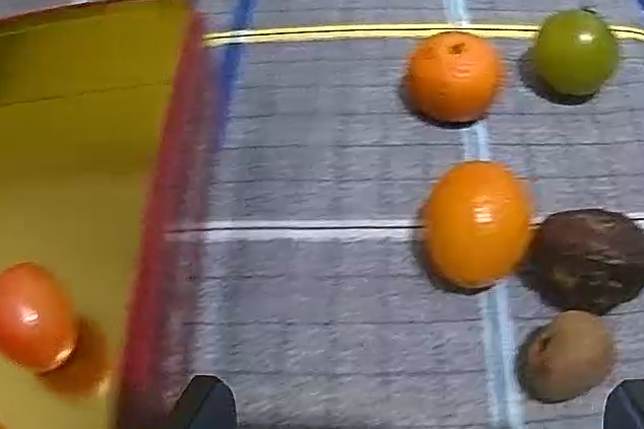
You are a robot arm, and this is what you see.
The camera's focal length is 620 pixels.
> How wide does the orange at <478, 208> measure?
1.3 inches
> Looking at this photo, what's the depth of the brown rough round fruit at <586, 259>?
7.1 inches
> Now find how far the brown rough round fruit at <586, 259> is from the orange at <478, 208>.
1.4 inches
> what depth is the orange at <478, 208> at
7.2 inches
